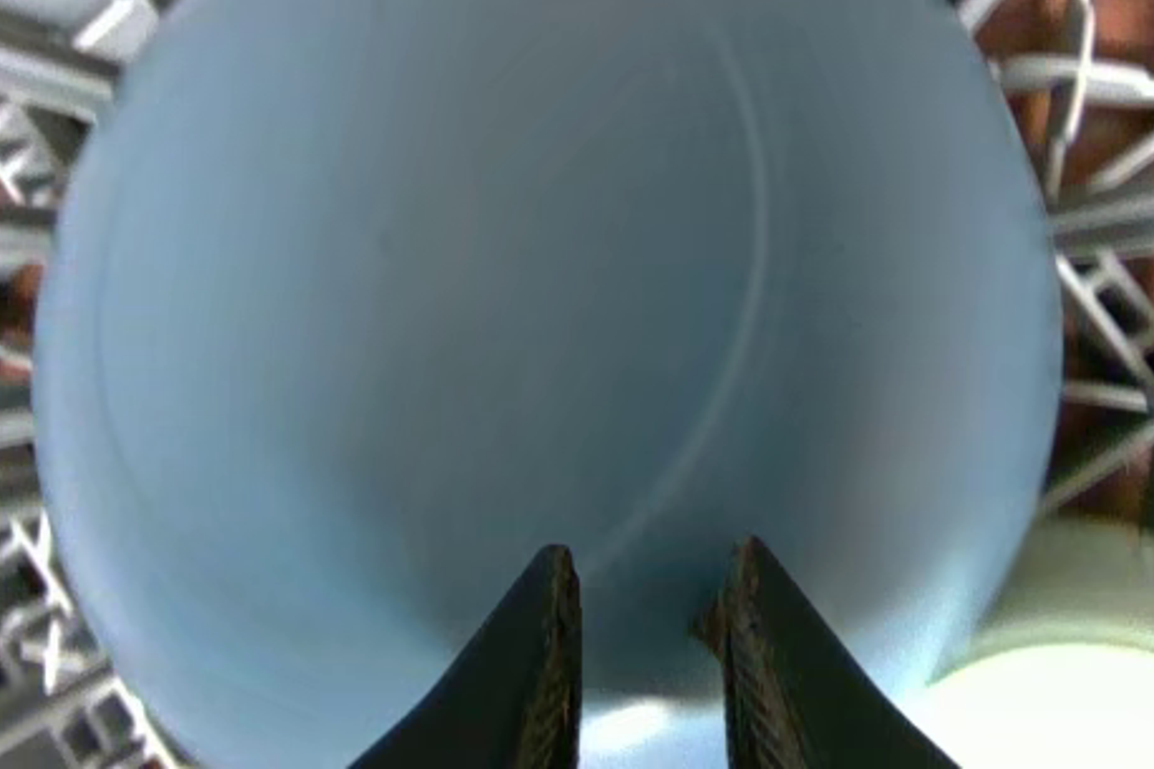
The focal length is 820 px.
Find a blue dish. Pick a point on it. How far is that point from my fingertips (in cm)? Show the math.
Where the fingertips would meet: pixel (633, 612), depth ≈ 9.5 cm
Blue dish: pixel (517, 240), depth ≈ 12.0 cm
Forward = object depth - fingertip depth = 12.0 - 9.5 = 2.5 cm
Right of the fingertips ≈ -1.7 cm
Down from the fingertips ≈ -4.5 cm
Distance = √(forward² + right² + down²) = √(2.5² + (-1.7)² + (-4.5)²) = 5.4 cm
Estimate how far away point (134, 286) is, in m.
0.138
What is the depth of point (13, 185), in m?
0.237
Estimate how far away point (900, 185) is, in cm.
11.5
